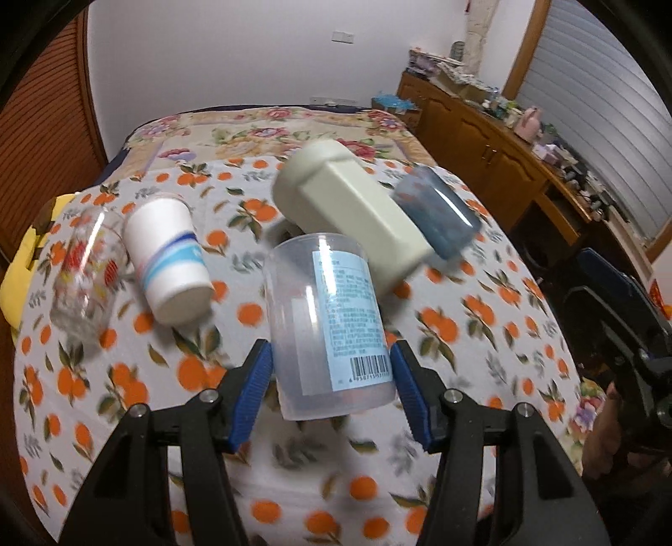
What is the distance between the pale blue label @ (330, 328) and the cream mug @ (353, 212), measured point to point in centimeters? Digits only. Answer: 11.3
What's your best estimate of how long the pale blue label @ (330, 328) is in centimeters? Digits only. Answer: 5.8
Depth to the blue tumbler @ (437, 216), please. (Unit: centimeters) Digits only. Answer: 25.3
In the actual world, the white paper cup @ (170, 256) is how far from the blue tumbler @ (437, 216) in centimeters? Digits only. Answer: 24.8
